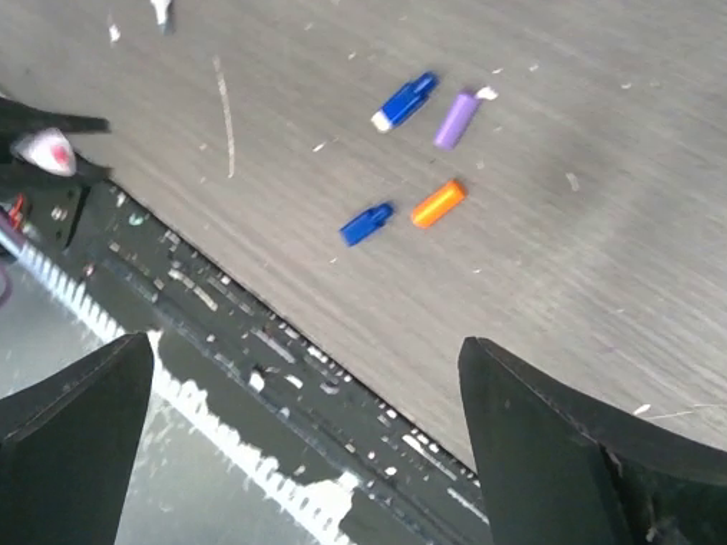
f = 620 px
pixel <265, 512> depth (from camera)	47 cm
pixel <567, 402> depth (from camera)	10 cm
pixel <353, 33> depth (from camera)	36 cm
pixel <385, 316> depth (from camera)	39 cm
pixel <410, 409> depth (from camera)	40 cm
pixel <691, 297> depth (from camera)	31 cm
